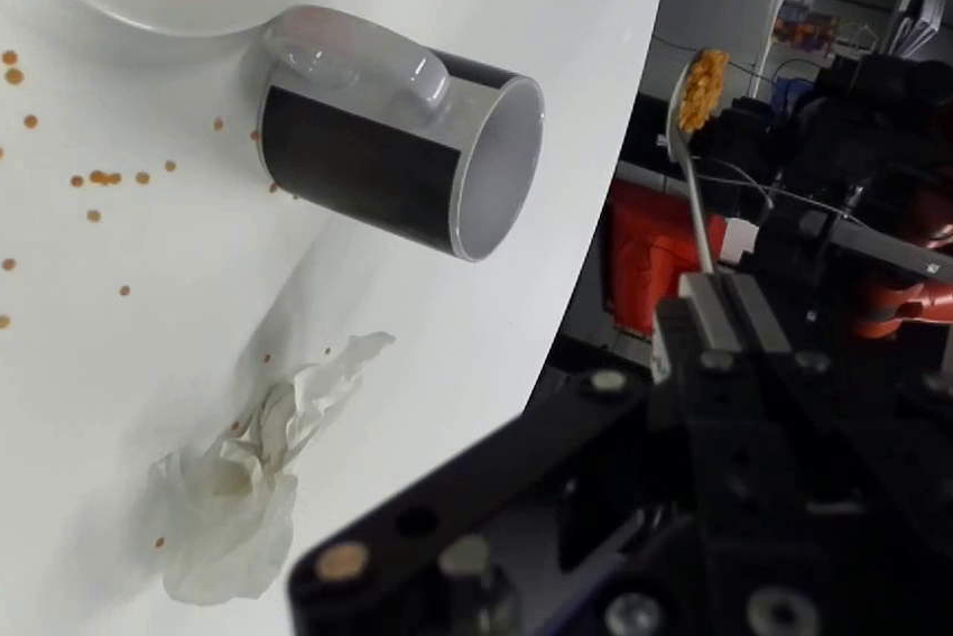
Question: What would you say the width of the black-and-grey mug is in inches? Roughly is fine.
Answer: 5 inches

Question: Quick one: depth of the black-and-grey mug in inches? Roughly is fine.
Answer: 13 inches

